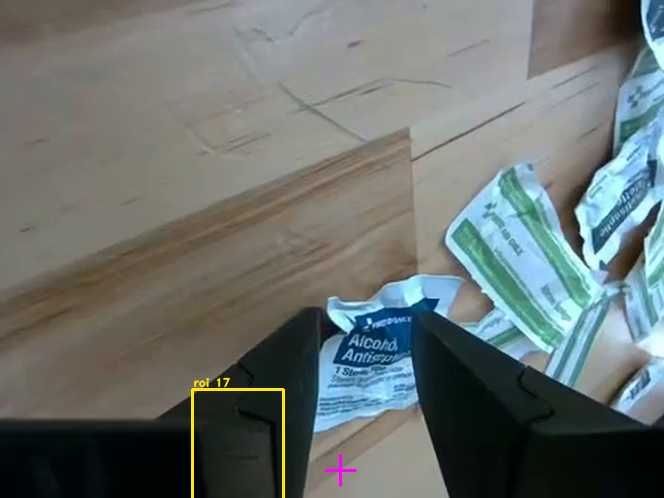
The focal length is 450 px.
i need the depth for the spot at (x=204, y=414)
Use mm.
58
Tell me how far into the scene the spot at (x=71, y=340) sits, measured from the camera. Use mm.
78
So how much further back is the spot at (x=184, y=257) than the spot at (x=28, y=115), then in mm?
21
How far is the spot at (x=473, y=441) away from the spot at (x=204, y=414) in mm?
42
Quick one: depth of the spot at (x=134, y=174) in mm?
71
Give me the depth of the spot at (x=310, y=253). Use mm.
96
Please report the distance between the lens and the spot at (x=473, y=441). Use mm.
71
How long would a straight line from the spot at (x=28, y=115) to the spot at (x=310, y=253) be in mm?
55
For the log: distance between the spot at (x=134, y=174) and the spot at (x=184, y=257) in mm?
18
